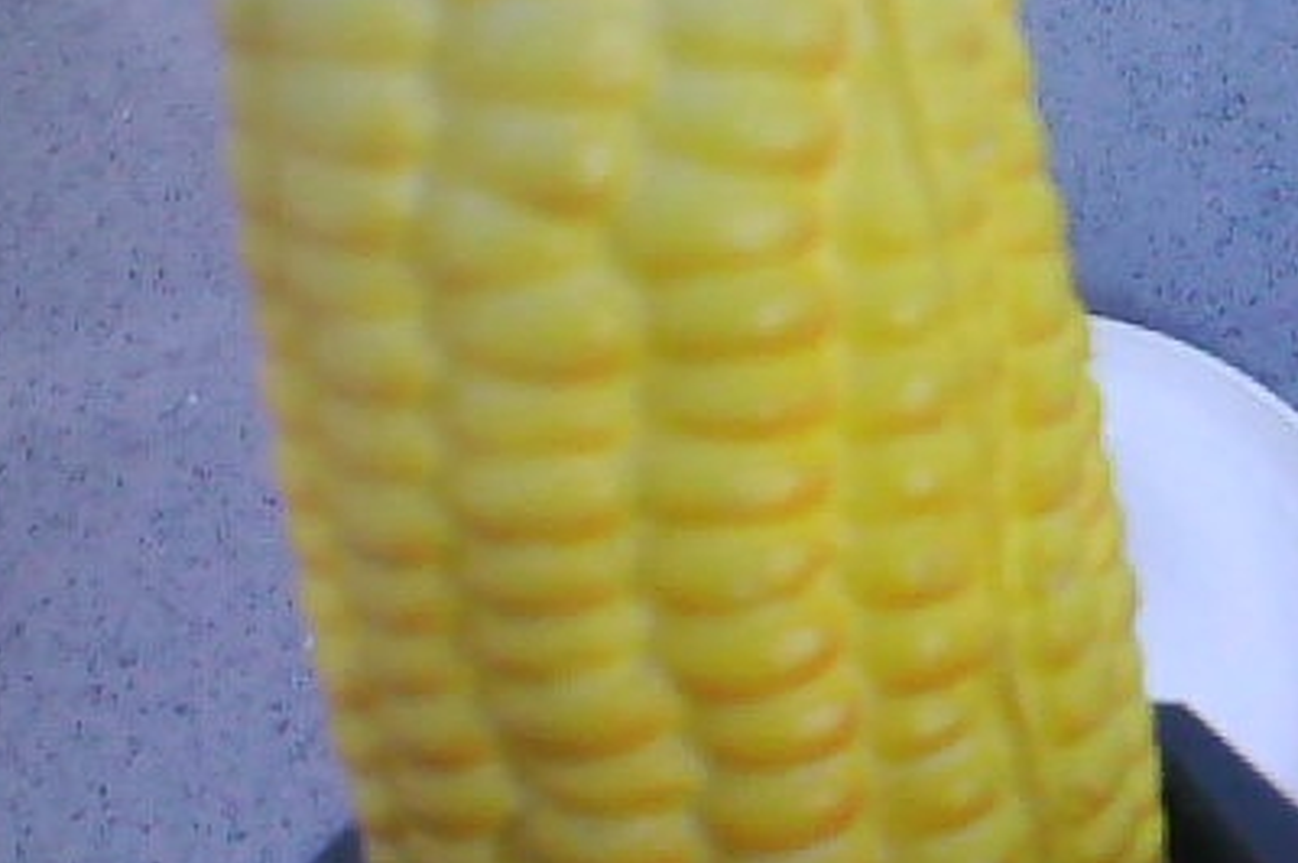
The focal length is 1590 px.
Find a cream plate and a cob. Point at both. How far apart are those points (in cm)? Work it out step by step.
Cream plate: at (1286, 624), depth ≈ 39.0 cm
Cob: at (676, 332), depth ≈ 7.6 cm
Gap across the image ≈ 13.6 cm
Depth gap = 39.0 - 7.6 = 31.4 cm
Distance = sqrt(gap across the image^2 + depth gap^2) = sqrt(13.6^2 + 31.4^2) = 34.2 cm
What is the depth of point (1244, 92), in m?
0.46
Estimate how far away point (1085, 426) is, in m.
0.09
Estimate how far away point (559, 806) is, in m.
0.08
